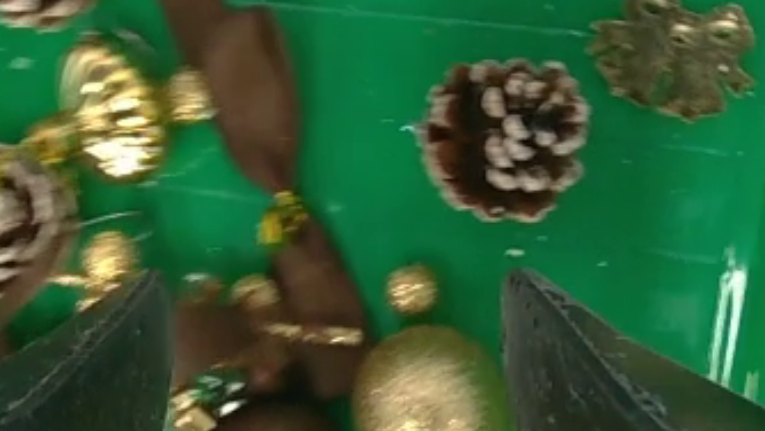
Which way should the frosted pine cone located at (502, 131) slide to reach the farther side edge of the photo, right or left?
Left.
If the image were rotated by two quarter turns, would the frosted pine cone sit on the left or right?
Left.
